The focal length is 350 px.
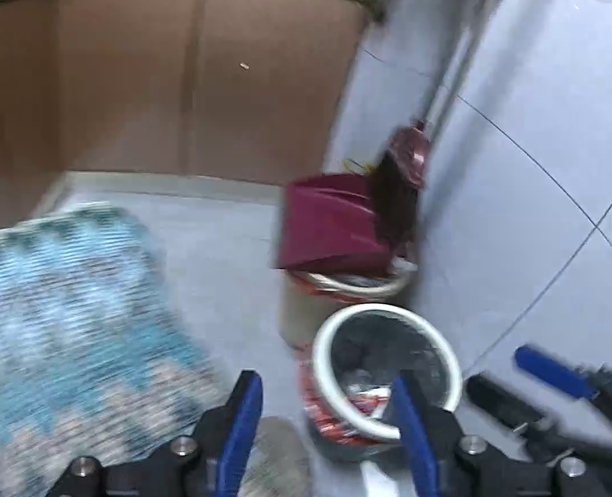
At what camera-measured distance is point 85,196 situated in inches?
41.62

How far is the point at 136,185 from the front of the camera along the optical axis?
109.7 centimetres

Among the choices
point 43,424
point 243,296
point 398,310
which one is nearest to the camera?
point 43,424

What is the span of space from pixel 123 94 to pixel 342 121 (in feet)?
2.196

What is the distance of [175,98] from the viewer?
91.9 cm

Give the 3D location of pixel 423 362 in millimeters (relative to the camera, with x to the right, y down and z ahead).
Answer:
(220, 211, 605)

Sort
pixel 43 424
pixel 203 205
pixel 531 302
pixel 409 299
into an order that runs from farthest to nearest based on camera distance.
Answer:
pixel 203 205, pixel 409 299, pixel 531 302, pixel 43 424

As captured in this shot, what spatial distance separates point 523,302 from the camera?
43.3 centimetres

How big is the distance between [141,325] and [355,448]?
48.2cm

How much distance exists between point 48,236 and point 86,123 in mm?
863

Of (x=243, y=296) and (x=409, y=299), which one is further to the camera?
(x=243, y=296)

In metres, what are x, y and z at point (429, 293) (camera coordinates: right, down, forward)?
(0.260, 0.091, 0.702)

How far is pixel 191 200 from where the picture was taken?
114.4 centimetres

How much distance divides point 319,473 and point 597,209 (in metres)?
0.661

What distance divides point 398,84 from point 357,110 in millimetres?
137

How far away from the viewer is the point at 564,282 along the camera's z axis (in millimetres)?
362

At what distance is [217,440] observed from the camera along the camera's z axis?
0.248 ft

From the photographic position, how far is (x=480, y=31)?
427 mm

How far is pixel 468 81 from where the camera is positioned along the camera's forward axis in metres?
0.604

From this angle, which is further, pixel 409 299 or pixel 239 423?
pixel 409 299

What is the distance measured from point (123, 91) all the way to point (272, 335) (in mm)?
834

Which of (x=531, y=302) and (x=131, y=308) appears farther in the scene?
(x=531, y=302)

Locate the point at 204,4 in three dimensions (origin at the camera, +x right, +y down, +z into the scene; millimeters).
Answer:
(-277, -657, 741)
